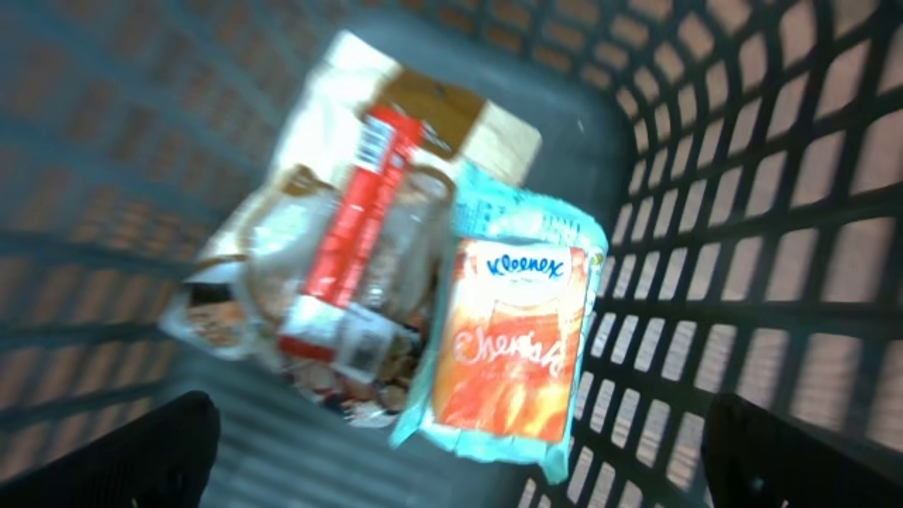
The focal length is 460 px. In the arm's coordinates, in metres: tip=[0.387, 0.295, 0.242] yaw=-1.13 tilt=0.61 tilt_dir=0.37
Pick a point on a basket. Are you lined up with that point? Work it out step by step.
Basket: pixel (713, 106)
Where the gripper would land if lowered vertically: (438, 375)
Error right in the picture ≈ 0.139 m
Error up in the picture ≈ 0.131 m
Picture right, in the arm's axes = (cos(yaw), sin(yaw)) = (cos(-1.13), sin(-1.13)) = (0.427, -0.904)
Picture up, in the arm's axes = (-sin(yaw), cos(yaw)) = (0.904, 0.427)
Move = error right * picture right + error up * picture up = 0.139 * (0.427, -0.904) + 0.131 * (0.904, 0.427) = (0.178, -0.070) m
Target = tip + move = (0.387, 0.295) + (0.178, -0.070) = (0.565, 0.225) m
Distance to move = sqrt(0.178^2 + (-0.070)^2) = 0.191 m
Lined up (within 0.02 m)? 0.191 >= 0.02, so no
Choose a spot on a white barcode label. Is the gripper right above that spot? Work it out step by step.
White barcode label: pixel (377, 133)
Where the gripper would land if lowered vertically: (438, 375)
Error right in the picture ≈ -0.039 m
Error up in the picture ≈ 0.139 m
Picture right, in the arm's axes = (cos(yaw), sin(yaw)) = (cos(-1.13), sin(-1.13)) = (0.427, -0.904)
Picture up, in the arm's axes = (-sin(yaw), cos(yaw)) = (0.904, 0.427)
Move = error right * picture right + error up * picture up = -0.039 * (0.427, -0.904) + 0.139 * (0.904, 0.427) = (0.109, 0.095) m
Target = tip + move = (0.387, 0.295) + (0.109, 0.095) = (0.496, 0.390) m
Distance to move = sqrt(0.109^2 + 0.095^2) = 0.145 m
Lined up (within 0.02 m)? 0.145 >= 0.02, so no
